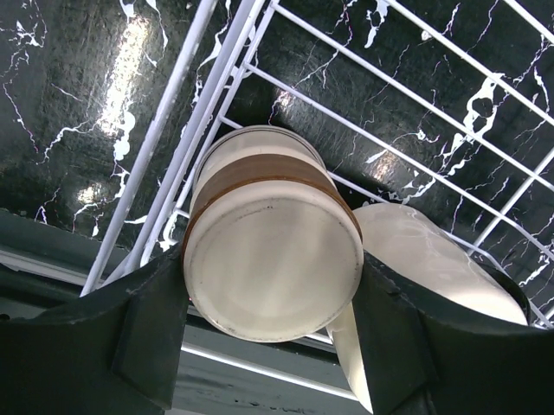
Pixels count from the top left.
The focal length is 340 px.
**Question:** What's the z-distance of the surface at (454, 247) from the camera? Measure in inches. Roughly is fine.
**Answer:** Estimated at 6 inches.

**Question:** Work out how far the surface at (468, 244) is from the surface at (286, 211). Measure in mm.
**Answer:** Approximately 208 millimetres.

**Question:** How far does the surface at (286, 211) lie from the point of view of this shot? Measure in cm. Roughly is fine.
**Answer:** Close to 11 centimetres.

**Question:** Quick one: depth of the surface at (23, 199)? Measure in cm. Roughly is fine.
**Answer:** 19 centimetres.

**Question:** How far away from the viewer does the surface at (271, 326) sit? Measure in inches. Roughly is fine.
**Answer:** Close to 5 inches.

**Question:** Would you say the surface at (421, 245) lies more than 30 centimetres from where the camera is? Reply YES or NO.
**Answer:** NO

